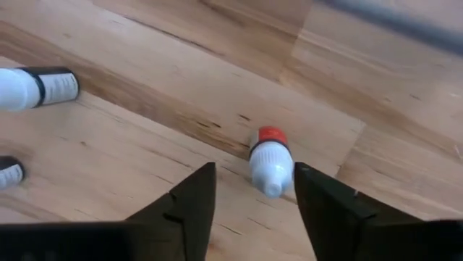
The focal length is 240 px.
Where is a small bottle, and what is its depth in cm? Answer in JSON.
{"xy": [36, 87], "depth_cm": 10.1}
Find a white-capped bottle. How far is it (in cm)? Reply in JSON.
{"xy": [11, 167], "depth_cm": 13.8}
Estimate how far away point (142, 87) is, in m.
0.123
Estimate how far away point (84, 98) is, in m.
0.128
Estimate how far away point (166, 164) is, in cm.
13.4
